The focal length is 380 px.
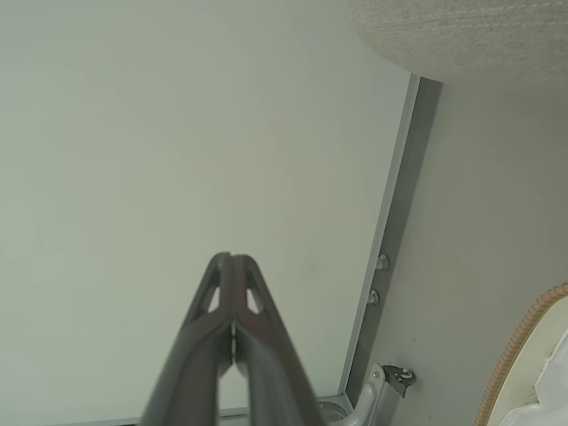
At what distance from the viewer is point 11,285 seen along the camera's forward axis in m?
0.660

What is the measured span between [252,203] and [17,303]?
53.3 centimetres

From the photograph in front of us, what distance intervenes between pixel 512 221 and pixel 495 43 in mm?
478

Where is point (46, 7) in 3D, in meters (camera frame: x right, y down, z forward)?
(-0.357, -0.314, 0.544)

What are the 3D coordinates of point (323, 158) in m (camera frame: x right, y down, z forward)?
(0.071, -0.101, 0.740)

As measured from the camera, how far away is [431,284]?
0.806 meters

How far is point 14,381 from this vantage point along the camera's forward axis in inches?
29.06

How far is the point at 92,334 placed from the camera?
2.440ft

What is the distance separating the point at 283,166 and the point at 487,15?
0.512 m

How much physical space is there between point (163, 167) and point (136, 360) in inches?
18.36

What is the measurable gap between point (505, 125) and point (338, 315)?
0.493 m

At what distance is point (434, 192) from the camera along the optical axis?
823mm

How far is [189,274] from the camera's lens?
0.759 meters

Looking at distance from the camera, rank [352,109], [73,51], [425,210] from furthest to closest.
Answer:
[425,210]
[352,109]
[73,51]

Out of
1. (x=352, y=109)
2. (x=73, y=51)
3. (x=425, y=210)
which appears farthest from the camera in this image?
(x=425, y=210)

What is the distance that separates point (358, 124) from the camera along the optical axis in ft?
2.402

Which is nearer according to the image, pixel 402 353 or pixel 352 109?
pixel 352 109

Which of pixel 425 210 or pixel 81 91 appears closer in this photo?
pixel 81 91

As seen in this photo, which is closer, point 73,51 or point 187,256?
point 73,51

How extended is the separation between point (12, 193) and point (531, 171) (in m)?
0.848

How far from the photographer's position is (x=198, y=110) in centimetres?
65.5

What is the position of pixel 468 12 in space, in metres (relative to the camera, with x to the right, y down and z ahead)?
(0.101, -0.111, 0.238)

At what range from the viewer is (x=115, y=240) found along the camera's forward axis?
27.21 inches
